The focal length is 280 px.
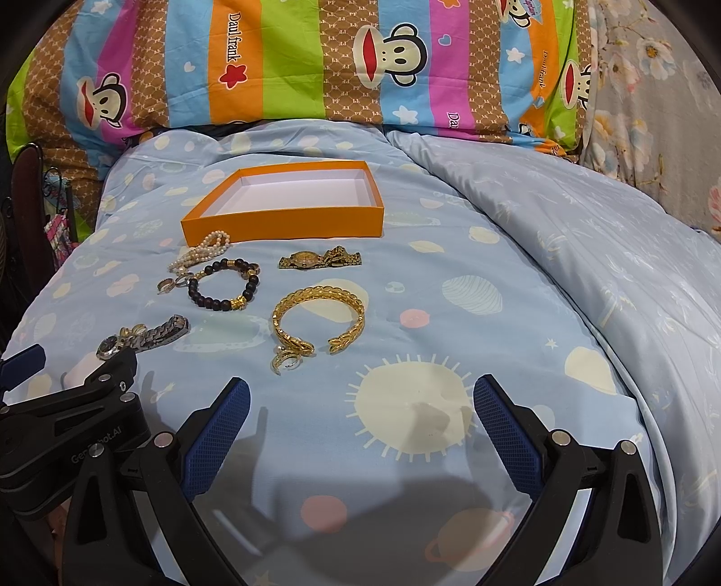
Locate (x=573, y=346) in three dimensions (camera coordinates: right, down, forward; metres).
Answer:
(0.158, 0.032, 0.163)

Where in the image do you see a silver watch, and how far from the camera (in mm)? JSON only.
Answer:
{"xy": [144, 337], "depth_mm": 158}

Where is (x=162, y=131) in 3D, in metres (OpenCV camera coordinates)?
(-0.522, -0.449, 0.486)

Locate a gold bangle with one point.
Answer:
(314, 318)

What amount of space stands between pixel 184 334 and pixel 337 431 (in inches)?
4.97

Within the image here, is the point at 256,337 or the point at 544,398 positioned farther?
the point at 256,337

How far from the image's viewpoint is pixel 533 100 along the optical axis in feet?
1.940

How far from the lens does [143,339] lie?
15.7 cm

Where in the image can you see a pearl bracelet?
(199, 252)

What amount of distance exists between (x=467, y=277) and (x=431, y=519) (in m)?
0.182

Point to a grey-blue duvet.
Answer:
(608, 269)

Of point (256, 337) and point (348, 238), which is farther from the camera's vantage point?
point (348, 238)

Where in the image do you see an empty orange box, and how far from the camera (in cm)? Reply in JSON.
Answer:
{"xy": [289, 225], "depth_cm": 24.8}

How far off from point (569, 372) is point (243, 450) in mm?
203

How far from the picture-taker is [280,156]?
490 mm

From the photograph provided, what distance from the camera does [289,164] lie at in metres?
0.384

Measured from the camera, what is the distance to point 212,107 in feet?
1.548

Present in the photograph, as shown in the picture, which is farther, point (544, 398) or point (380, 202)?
point (380, 202)

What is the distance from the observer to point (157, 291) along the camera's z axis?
0.201 m

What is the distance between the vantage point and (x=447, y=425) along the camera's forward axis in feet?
0.418

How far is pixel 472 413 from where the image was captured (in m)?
0.132

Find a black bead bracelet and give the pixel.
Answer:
(223, 284)

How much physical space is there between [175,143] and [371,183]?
57.1 cm
